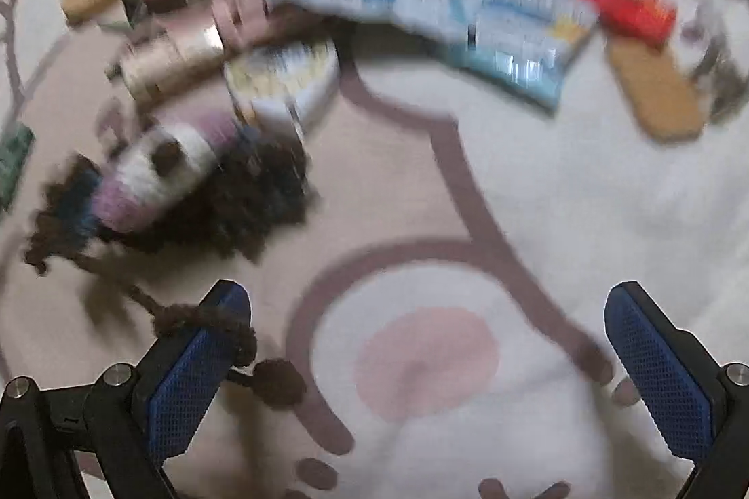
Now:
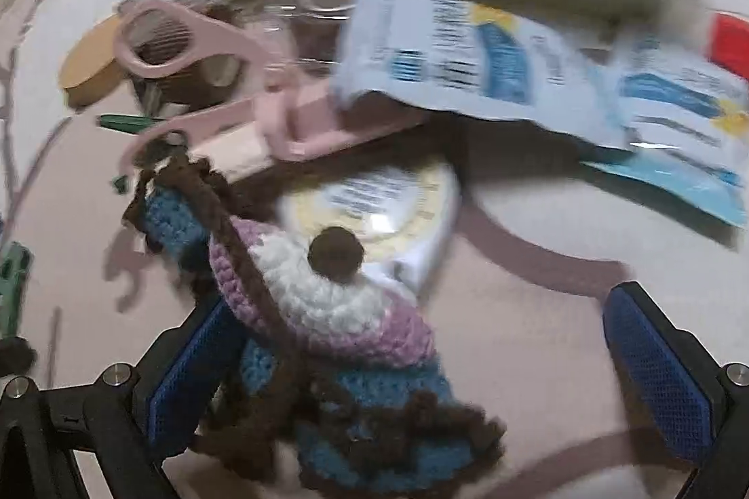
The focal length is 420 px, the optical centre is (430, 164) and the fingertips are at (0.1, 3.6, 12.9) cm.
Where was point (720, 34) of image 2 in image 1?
out of view
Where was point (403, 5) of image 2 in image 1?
out of view
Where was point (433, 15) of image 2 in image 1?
out of view
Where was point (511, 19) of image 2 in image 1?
out of view
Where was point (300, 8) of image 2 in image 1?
out of view
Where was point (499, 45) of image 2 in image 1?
out of view
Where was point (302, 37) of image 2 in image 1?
out of view
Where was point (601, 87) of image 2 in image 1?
[459, 1]
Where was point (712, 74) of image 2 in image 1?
out of view
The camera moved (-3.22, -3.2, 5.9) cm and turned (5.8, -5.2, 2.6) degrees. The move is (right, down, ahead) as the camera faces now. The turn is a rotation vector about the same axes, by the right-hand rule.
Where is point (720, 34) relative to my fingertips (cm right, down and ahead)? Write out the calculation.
Match in image 1: out of view, so can't triangulate
Estimated depth ≈ 15.6 cm
Right of the camera ≈ 13.7 cm
Down from the camera ≈ -6.2 cm
From the fingertips = (right, down, depth) - fingertips = (13.7, -6.2, 15.6) - (0.1, 3.6, 12.9) = (13.6, -9.8, 2.7) cm
Between the fingers? no
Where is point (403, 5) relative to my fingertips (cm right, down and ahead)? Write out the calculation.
Match in image 1: out of view, so can't triangulate
Estimated depth ≈ 13.6 cm
Right of the camera ≈ -0.9 cm
Down from the camera ≈ -5.4 cm
From the fingertips = (right, down, depth) - fingertips = (-0.9, -5.4, 13.6) - (0.1, 3.6, 12.9) = (-1.0, -9.0, 0.7) cm
Between the fingers? no
